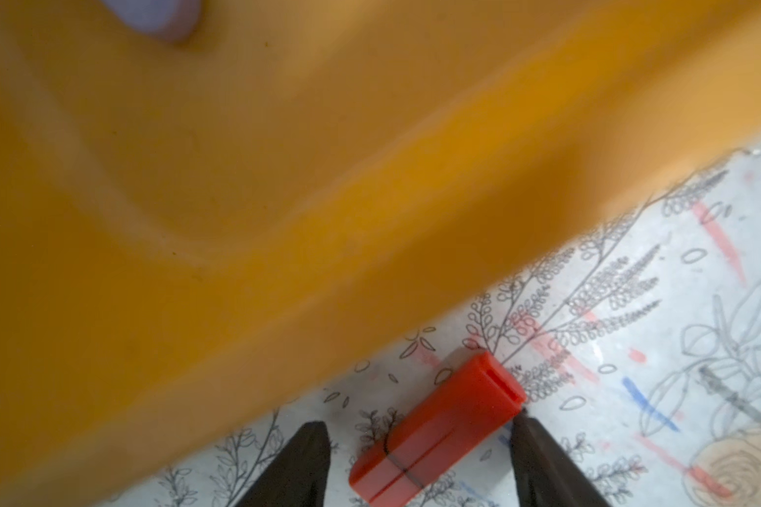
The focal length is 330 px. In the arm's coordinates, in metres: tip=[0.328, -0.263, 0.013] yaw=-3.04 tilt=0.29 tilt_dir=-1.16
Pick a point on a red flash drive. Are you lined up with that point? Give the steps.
Red flash drive: pixel (479, 398)
Where the gripper would land: (415, 433)
Gap right in the picture ~ 0.017 m
Gap up in the picture ~ 0.015 m
Picture right, in the arm's axes = (cos(yaw), sin(yaw)) = (cos(-3.04), sin(-3.04)) = (-0.995, -0.101)
Picture up, in the arm's axes = (-sin(yaw), cos(yaw)) = (0.101, -0.995)
Move = gap right * picture right + gap up * picture up = 0.017 * (-0.995, -0.101) + 0.015 * (0.101, -0.995) = (-0.015, -0.017) m
Goal = tip + move = (0.328, -0.263) + (-0.015, -0.017) = (0.313, -0.280) m
Distance to move = sqrt((-0.015)**2 + (-0.017)**2) = 0.023 m
Lined up (within 0.02 m)? 0.023 >= 0.02, so no
